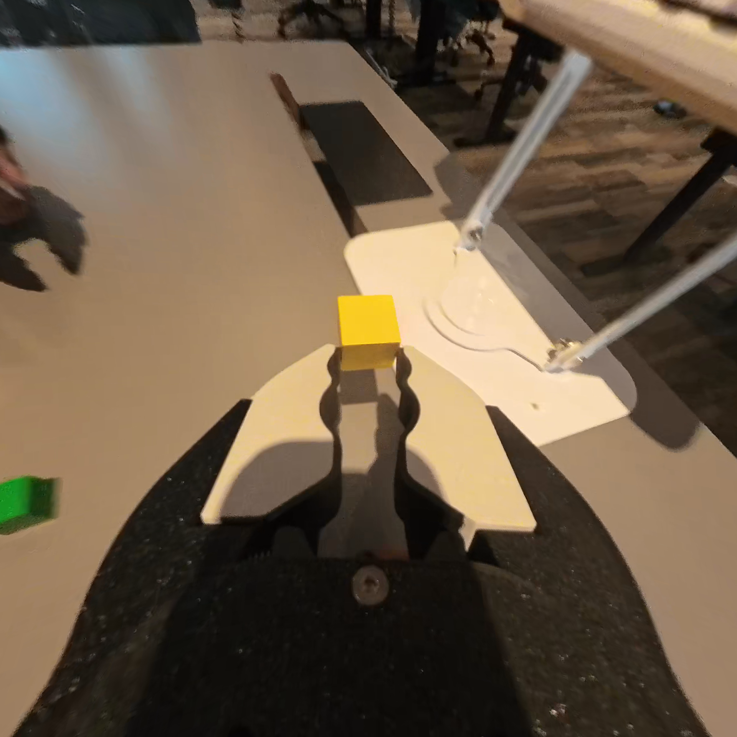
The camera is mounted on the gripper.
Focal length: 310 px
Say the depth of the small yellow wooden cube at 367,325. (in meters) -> roughly 0.130 meters
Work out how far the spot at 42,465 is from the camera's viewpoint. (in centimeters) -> roughly 17.8 centimeters
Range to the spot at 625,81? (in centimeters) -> roughly 299.8 centimeters
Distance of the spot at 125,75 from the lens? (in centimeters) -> roughly 45.8 centimeters
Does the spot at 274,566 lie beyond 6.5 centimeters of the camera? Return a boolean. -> false
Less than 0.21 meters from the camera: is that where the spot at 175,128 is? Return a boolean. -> false
